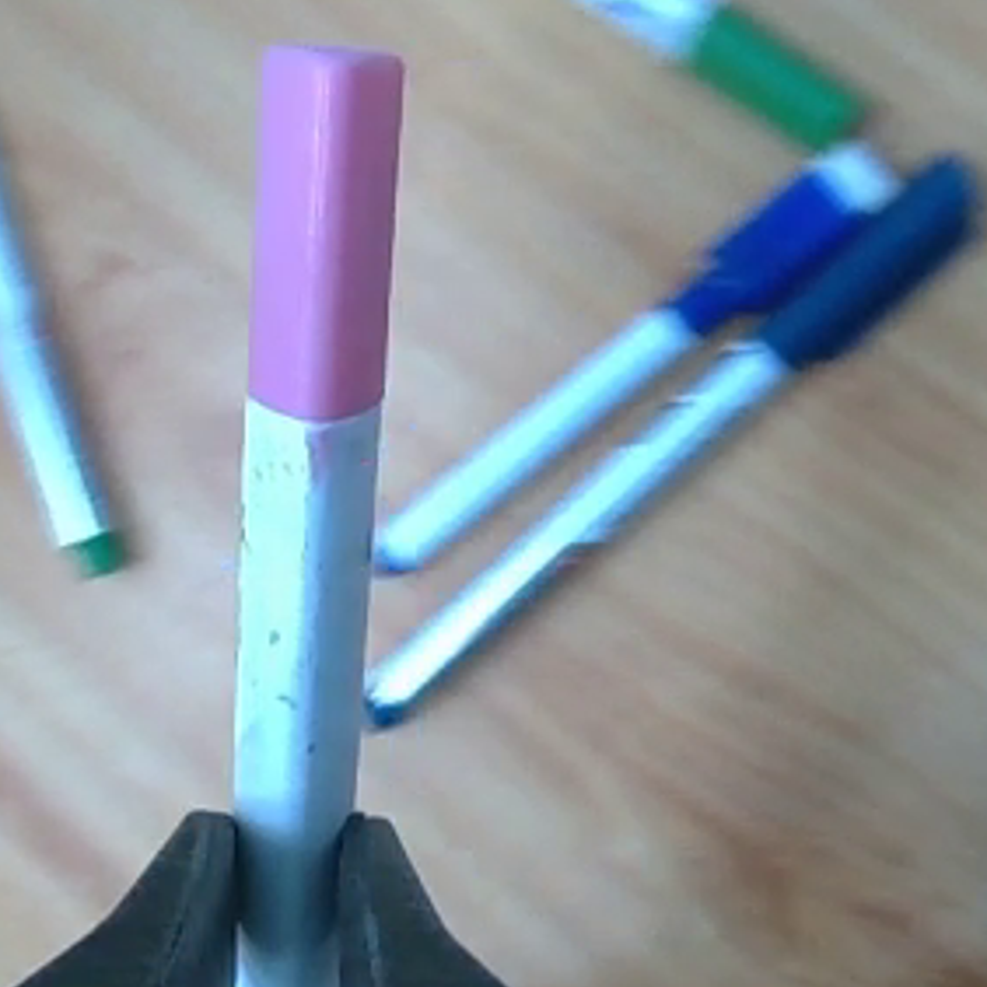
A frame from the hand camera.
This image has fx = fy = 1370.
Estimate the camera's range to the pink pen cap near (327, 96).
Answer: 0.11 meters
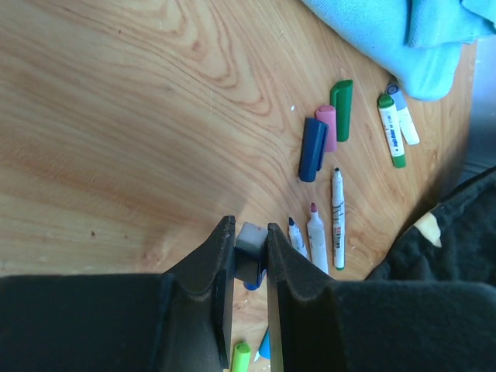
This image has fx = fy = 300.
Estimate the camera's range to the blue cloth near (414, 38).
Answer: 0.18 meters
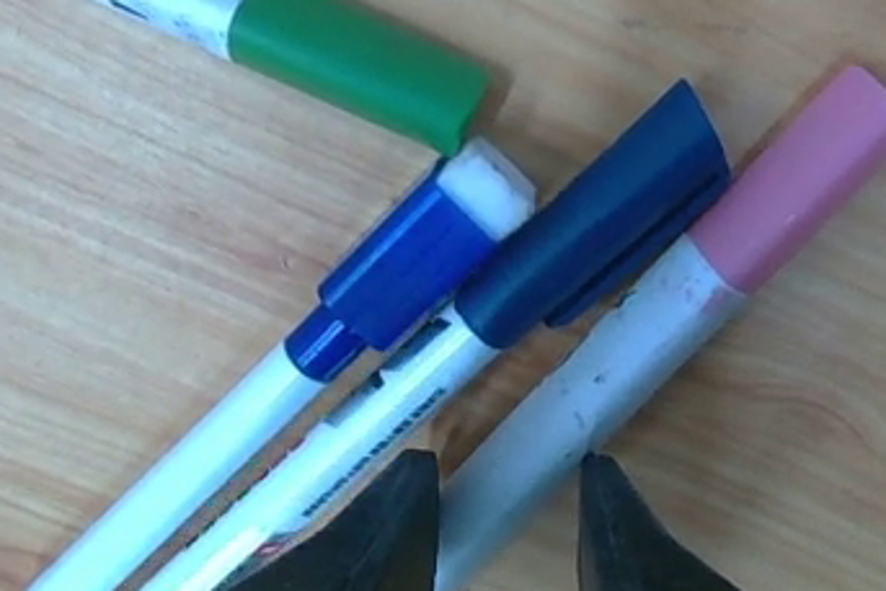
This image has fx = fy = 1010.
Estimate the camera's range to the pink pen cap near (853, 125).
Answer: 0.12 meters
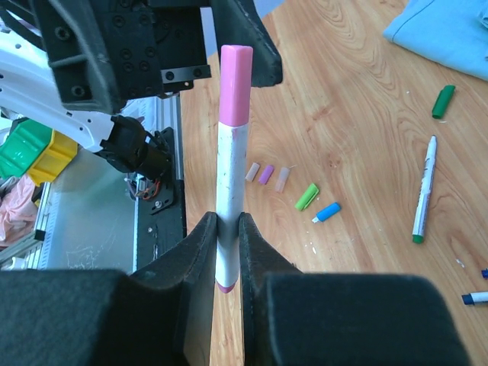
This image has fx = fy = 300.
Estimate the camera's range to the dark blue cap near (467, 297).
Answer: 0.27 meters
